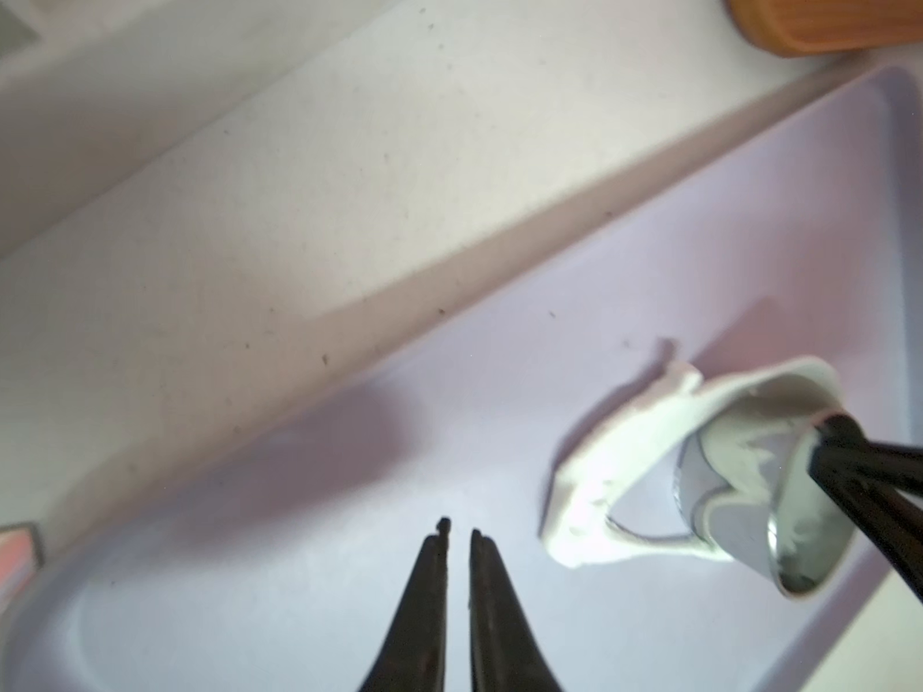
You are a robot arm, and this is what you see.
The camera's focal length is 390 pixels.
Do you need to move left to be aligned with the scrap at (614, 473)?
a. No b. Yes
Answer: a
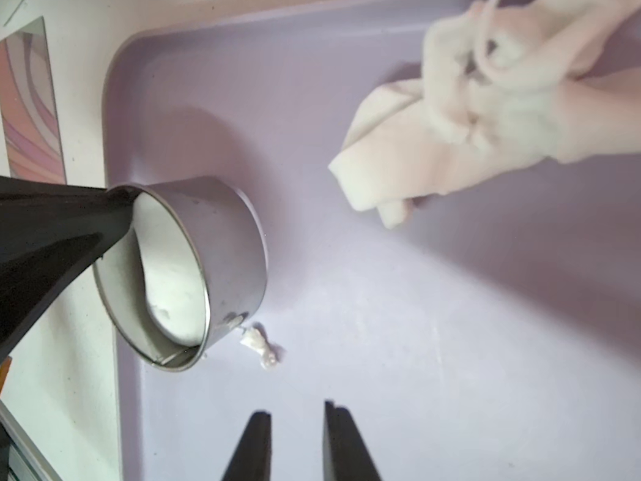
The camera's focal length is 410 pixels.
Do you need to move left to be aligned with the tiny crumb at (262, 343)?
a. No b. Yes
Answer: b
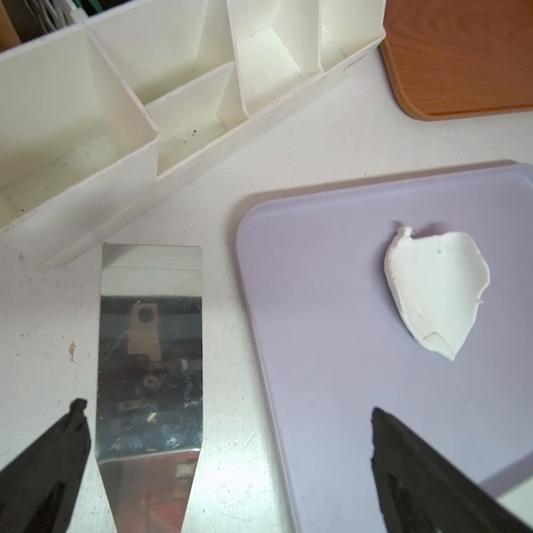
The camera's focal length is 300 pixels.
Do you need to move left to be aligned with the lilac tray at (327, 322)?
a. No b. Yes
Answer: a
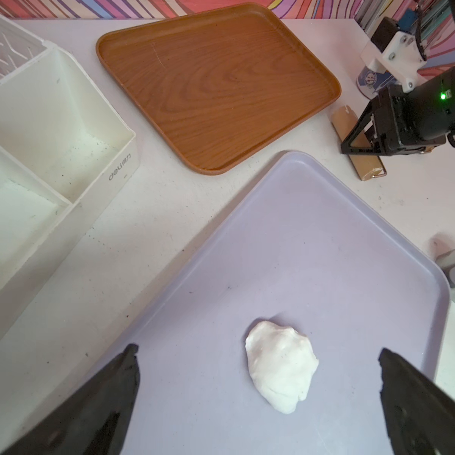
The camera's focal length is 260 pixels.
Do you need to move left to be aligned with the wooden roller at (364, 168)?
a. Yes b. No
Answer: b
